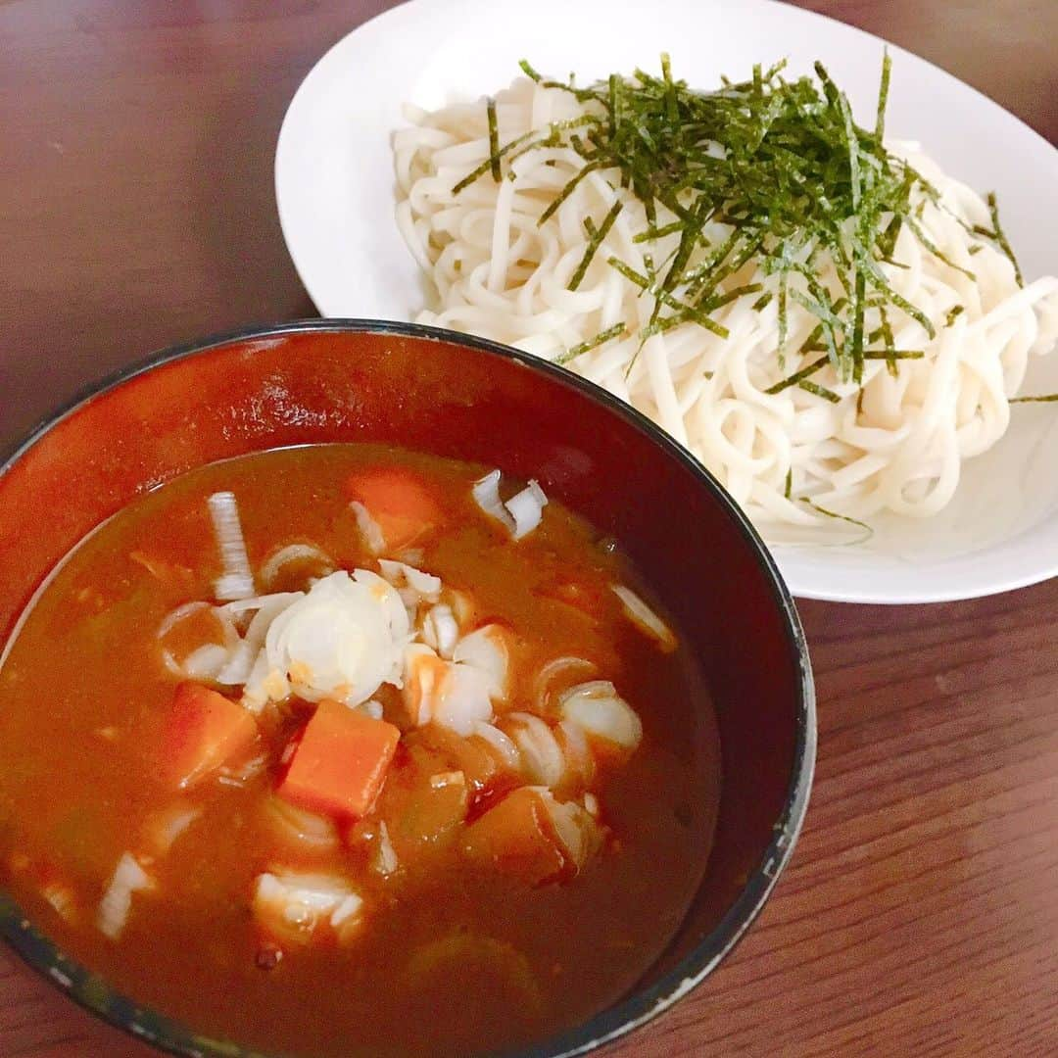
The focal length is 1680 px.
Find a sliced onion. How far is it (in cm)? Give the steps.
Location: (305, 904)
Endpoints: (253, 901), (361, 909)
Size in pixels = √((361 - 253)² + (909 - 901)²) = 108 px
True size ≈ 1.6 cm
Depth = focal length · true size / size in pixels = 1680 · 1.6 / 108 = 24.9 cm
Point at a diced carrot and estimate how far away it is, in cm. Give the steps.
Location: (340, 762)
Endpoints: (304, 807), (372, 719)
Size in pixels = √((372 - 304)² + (807 - 719)²) = 111 px
True size ≈ 1.7 cm
Depth = focal length · true size / size in pixels = 1680 · 1.7 / 111 = 25.7 cm
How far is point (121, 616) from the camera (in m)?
0.276
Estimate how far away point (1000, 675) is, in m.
0.337
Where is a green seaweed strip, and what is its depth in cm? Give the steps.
Location: (1002, 237)
Endpoints: (988, 193), (1021, 286)
Size in pixels = √((1021 - 988)² + (286 - 193)²) = 99 px
True size ≈ 2.5 cm
Depth = focal length · true size / size in pixels = 1680 · 2.5 / 99 = 42.4 cm
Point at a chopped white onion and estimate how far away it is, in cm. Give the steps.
Location: (341, 639)
Endpoints: (248, 690), (402, 603)
Size in pixels = √((402 - 248)² + (690 - 603)²) = 177 px
True size ≈ 2.8 cm
Depth = focal length · true size / size in pixels = 1680 · 2.8 / 177 = 26.6 cm
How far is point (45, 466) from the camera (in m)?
0.263
